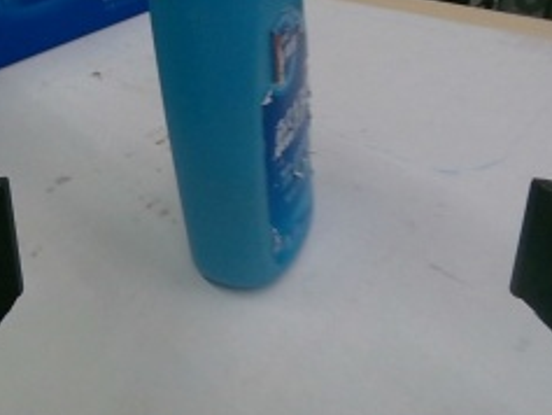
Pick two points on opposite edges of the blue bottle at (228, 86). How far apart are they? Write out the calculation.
True size: about 5.3 cm
Edge pixels: (160, 87), (305, 86)
Size in the image = sqrt((305 - 160)^2 + (87 - 86)^2) = 145 px
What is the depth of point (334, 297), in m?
0.214
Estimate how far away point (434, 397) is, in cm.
17.4
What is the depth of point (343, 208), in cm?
25.8
